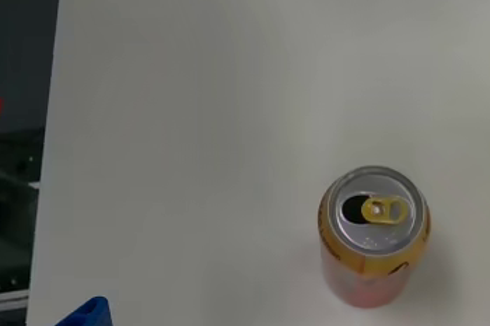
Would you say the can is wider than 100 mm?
no
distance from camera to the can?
305 mm
